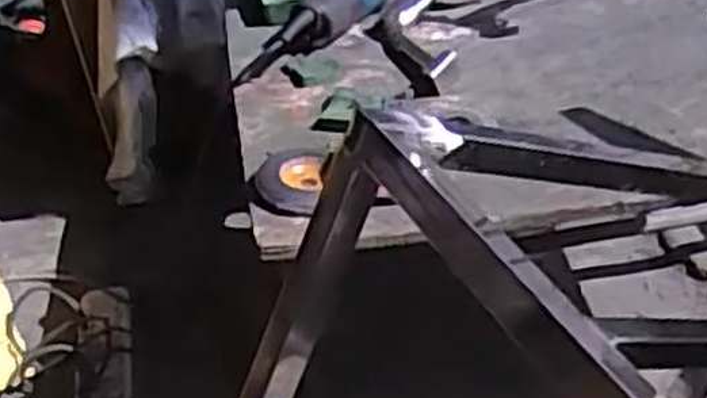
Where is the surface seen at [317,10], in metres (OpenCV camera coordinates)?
(-0.042, -0.218, 1.147)

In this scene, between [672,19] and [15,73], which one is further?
[15,73]

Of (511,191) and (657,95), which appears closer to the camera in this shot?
(511,191)

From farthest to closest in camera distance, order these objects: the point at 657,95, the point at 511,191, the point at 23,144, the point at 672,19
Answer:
the point at 23,144 → the point at 672,19 → the point at 657,95 → the point at 511,191

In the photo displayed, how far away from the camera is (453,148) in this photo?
24.39 inches

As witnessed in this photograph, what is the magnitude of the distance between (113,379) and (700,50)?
776mm

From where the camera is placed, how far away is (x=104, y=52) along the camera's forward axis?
139.3cm

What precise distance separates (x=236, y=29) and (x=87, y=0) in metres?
0.25

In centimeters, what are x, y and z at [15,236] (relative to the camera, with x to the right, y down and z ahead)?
(-50.4, 5.5, 149.6)

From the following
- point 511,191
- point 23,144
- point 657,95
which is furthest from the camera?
point 23,144

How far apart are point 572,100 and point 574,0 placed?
299mm

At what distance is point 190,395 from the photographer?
1.18m

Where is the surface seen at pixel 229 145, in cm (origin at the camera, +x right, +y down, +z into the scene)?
(-20.1, -8.7, 161.8)

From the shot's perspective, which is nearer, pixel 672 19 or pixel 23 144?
pixel 672 19

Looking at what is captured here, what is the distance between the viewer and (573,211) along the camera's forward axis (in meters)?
0.89

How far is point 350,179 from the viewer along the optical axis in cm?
60.8

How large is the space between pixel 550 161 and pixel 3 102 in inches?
52.53

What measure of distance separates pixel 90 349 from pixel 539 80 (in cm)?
61.8

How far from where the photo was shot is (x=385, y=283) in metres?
1.21

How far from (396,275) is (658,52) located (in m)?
0.40

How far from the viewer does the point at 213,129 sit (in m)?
1.61

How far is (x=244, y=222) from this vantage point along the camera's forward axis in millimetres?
1575

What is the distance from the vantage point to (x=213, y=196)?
1.62 meters
